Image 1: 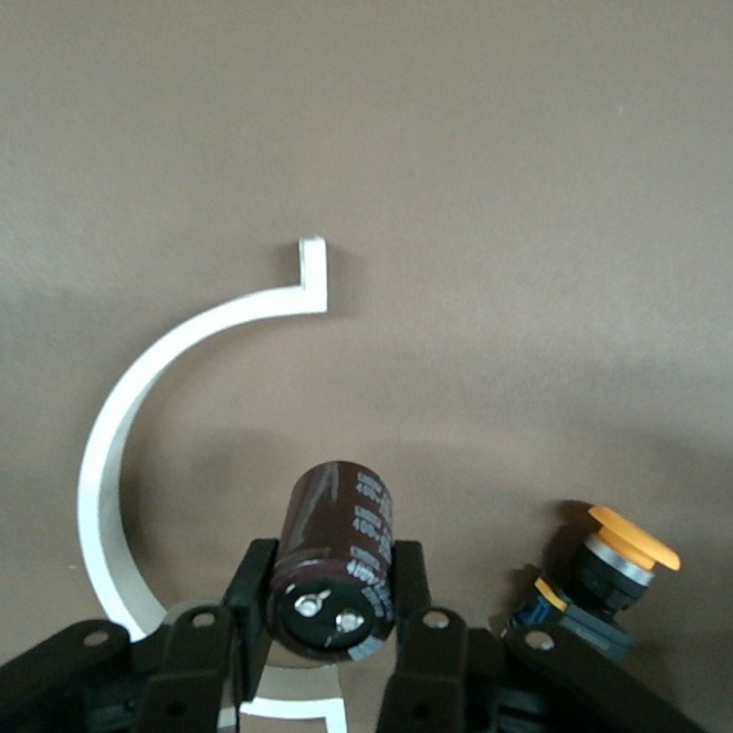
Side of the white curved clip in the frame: left.
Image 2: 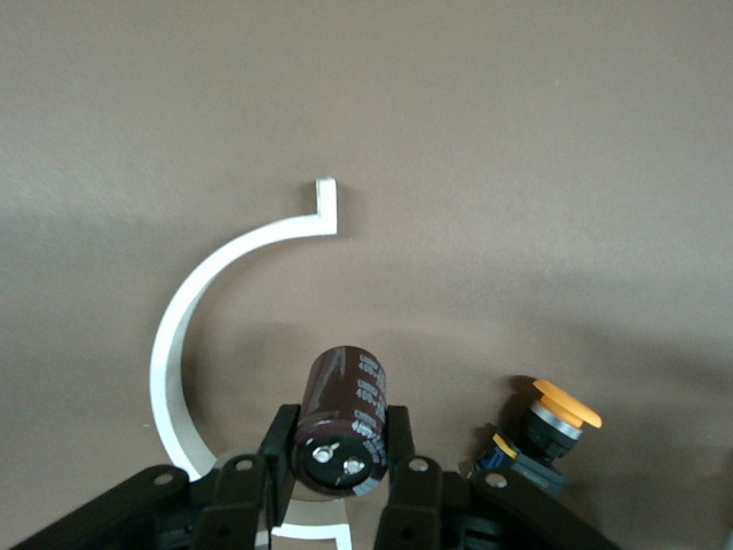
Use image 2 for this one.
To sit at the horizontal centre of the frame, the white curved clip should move right.
